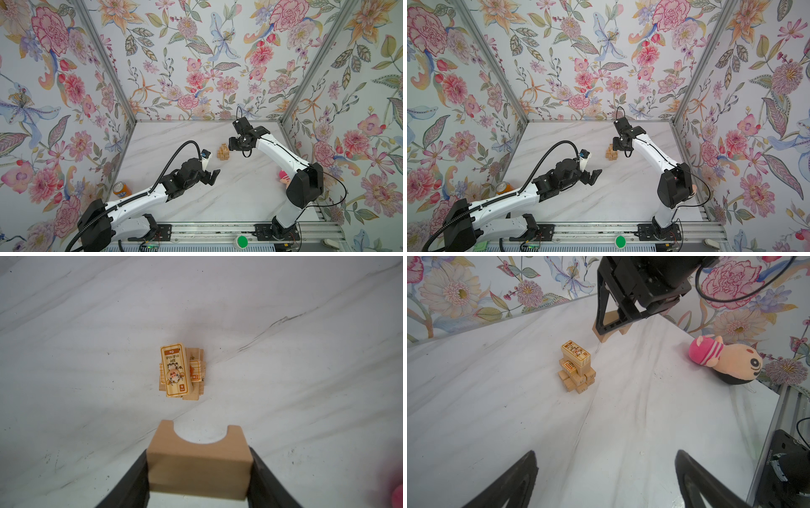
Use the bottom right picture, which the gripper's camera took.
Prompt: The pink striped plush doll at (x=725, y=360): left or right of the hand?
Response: right

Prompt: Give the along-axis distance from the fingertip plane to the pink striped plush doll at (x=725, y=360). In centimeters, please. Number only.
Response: 29.6

